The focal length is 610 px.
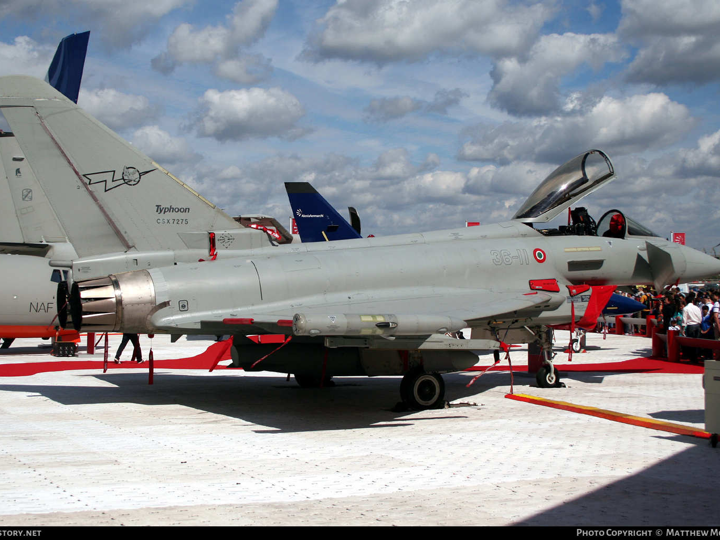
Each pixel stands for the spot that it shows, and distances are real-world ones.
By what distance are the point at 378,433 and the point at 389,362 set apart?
156 centimetres

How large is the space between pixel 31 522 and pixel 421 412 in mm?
5761

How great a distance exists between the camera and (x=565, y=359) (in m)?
16.2

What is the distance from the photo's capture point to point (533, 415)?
8622 millimetres

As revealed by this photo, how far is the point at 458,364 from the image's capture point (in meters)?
8.87

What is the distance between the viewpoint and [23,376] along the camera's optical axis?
504 inches

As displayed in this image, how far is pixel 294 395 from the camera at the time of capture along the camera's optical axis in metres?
10.5

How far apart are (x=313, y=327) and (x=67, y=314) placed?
386 centimetres

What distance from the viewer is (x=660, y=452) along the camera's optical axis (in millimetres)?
6377

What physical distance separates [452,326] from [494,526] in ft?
12.5

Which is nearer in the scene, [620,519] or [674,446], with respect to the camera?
[620,519]

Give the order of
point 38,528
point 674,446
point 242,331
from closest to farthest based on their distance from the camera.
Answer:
point 38,528
point 674,446
point 242,331

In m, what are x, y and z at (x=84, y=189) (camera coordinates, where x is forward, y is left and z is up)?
(9.12, 4.10, 1.20)

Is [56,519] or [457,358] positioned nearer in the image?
[56,519]

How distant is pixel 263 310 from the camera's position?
827cm

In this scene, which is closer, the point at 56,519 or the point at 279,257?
the point at 56,519

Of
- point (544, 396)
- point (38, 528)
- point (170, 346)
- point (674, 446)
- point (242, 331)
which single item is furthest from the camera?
point (170, 346)

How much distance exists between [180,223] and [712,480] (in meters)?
7.53

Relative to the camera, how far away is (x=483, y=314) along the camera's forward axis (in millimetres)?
8602

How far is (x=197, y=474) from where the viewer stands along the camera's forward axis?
18.2 feet

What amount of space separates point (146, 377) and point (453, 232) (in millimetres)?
7025

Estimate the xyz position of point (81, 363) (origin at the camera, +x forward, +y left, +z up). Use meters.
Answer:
(15.16, 6.90, -2.33)

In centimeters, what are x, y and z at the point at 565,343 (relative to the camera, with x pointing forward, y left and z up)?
(2016, -679, -245)
